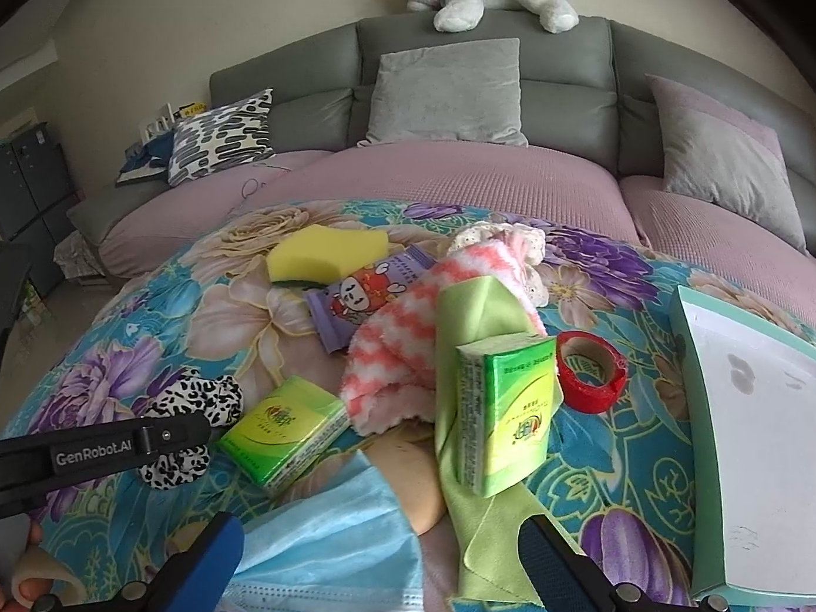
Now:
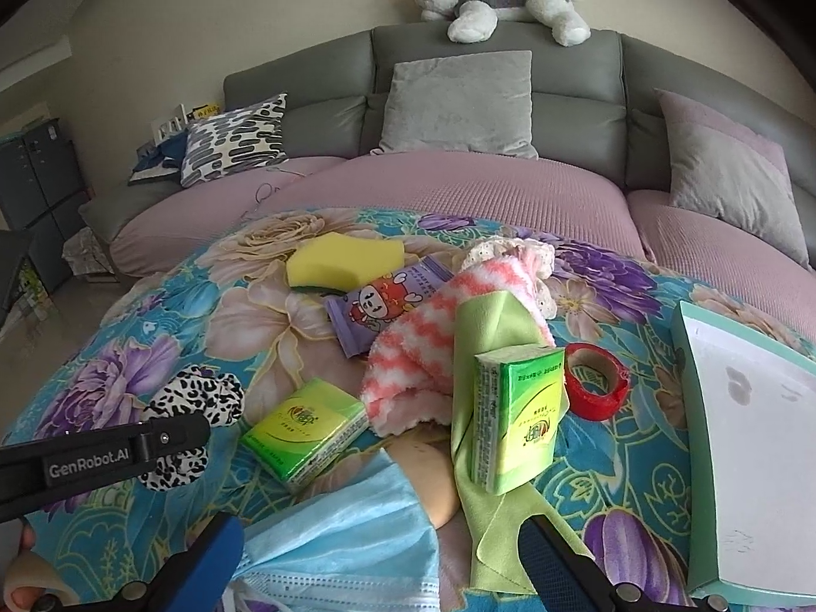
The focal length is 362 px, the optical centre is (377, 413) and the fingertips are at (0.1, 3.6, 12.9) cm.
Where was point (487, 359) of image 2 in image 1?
[470, 351]
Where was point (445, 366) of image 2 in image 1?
[428, 359]
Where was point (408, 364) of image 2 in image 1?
[388, 358]
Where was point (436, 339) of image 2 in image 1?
[418, 330]
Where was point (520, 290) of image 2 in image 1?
[506, 275]
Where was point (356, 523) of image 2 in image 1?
[331, 531]
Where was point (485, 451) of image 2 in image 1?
[471, 451]
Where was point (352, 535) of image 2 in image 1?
[327, 544]
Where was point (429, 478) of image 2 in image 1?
[412, 480]
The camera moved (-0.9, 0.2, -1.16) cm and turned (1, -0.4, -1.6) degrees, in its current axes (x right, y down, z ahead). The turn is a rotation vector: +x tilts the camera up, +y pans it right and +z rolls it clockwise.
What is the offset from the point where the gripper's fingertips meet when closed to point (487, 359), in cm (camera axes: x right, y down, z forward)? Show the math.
In image 1: (470, 351)
Lens distortion: too large to triangulate
Depth by eye ≈ 14.5 cm
Right of the camera ≈ 4.6 cm
Down from the camera ≈ -2.2 cm
Offset = (right, down, depth) - fingertips = (4.6, -2.2, 14.5) - (0.1, 3.6, 12.9) = (4.5, -5.8, 1.6) cm
Would the fingertips close on that exact spot? no
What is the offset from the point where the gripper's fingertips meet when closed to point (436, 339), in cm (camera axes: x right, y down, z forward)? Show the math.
In image 1: (418, 330)
Lens distortion: too large to triangulate
Depth by eye ≈ 19.0 cm
Right of the camera ≈ 3.2 cm
Down from the camera ≈ -4.0 cm
Offset = (right, down, depth) - fingertips = (3.2, -4.0, 19.0) - (0.1, 3.6, 12.9) = (3.1, -7.6, 6.1) cm
Would the fingertips close on that exact spot? no
